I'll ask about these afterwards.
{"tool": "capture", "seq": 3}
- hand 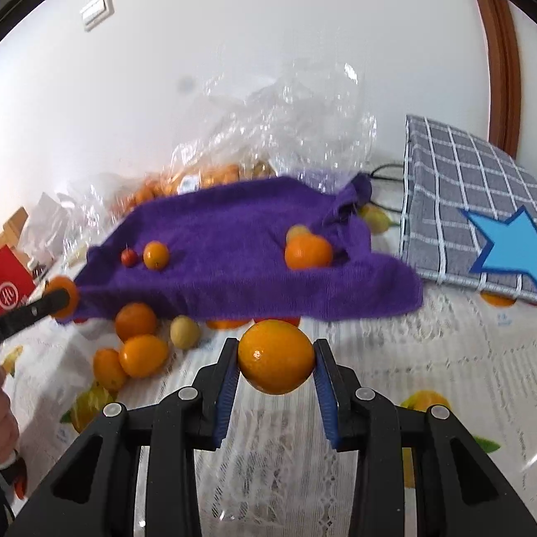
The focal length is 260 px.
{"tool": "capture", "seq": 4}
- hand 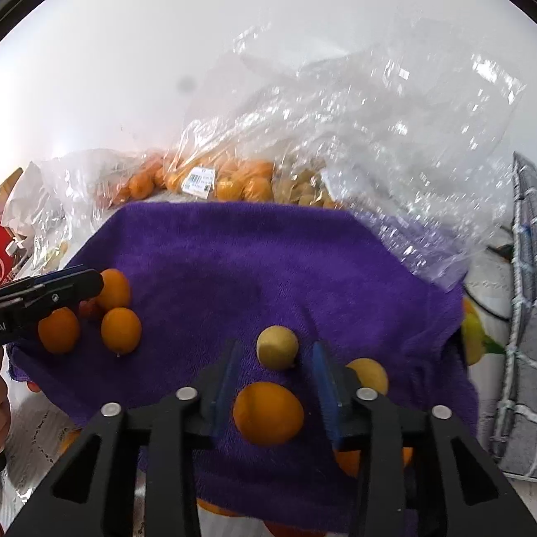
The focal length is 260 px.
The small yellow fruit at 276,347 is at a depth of 14 centimeters.
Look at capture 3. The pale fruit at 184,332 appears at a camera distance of 18 centimeters.
